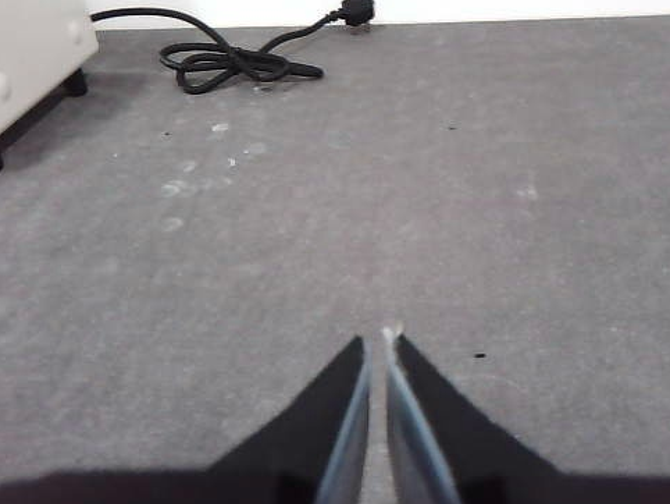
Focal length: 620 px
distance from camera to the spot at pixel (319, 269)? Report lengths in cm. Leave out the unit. 34.4
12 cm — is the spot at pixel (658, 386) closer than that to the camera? Nope.
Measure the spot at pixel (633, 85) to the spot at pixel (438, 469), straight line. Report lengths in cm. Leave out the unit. 52.8
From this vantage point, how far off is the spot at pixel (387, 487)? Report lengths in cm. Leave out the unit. 23.5
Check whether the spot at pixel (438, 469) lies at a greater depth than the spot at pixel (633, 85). Nope.
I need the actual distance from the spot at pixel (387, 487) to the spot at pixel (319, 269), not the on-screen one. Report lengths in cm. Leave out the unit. 13.7
